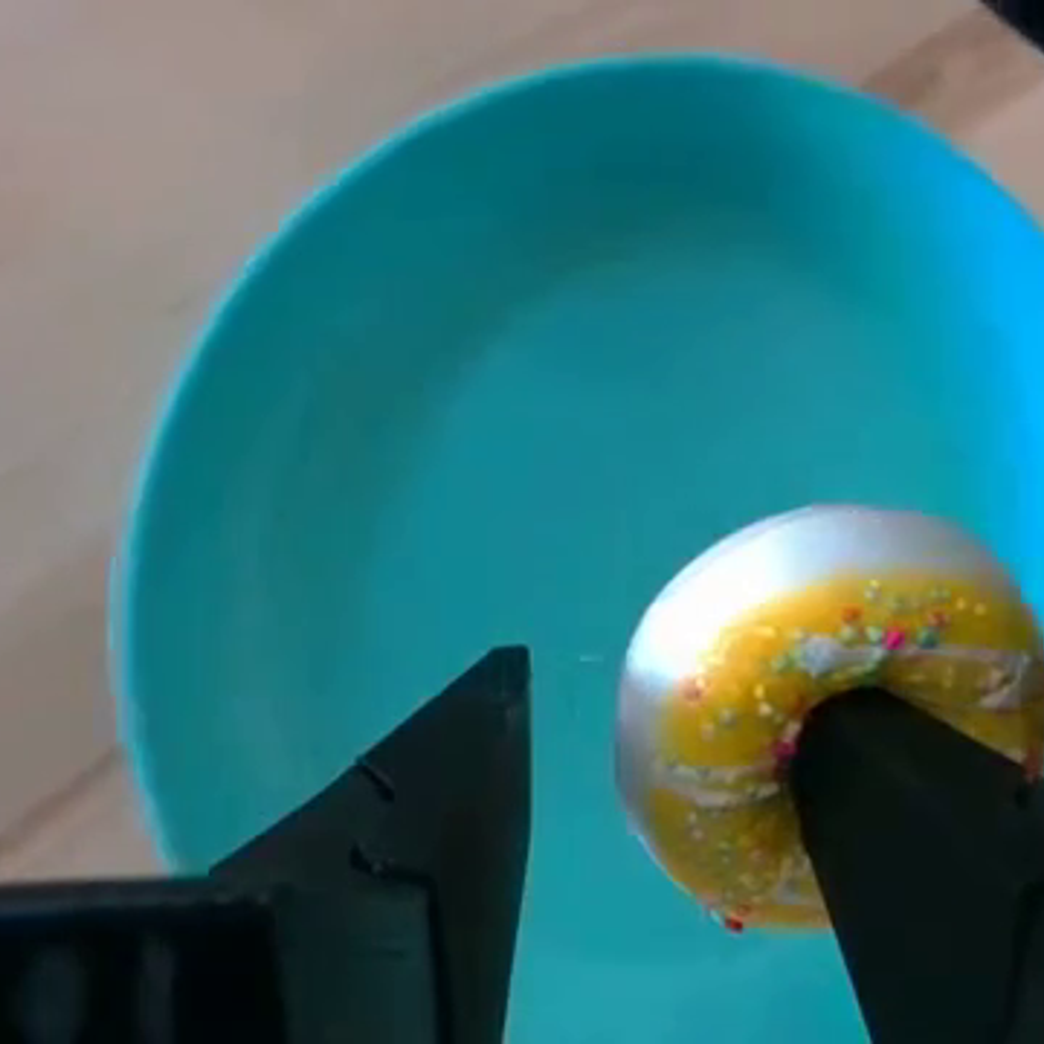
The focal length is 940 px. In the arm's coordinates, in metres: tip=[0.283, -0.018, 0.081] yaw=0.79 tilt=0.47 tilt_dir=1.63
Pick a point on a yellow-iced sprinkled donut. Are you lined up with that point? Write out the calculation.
Yellow-iced sprinkled donut: pixel (738, 697)
Going straight down, the gripper lands at: (675, 693)
Gap right in the picture ~ -0.003 m
Gap up in the picture ~ 0.003 m
Picture right, in the arm's axes = (cos(yaw), sin(yaw)) = (cos(0.79), sin(0.79)) = (0.704, 0.710)
Picture up, in the arm's axes = (-sin(yaw), cos(yaw)) = (-0.710, 0.704)
Move = gap right * picture right + gap up * picture up = -0.003 * (0.704, 0.710) + 0.003 * (-0.710, 0.704) = (-0.004, 0.000) m
Target = tip + move = (0.283, -0.018) + (-0.004, 0.000) = (0.279, -0.018) m
Length of the move = sqrt((-0.004)**2 + 0.000**2) = 0.004 m
Lined up (within 0.02 m)? 0.004 < 0.02, so yes
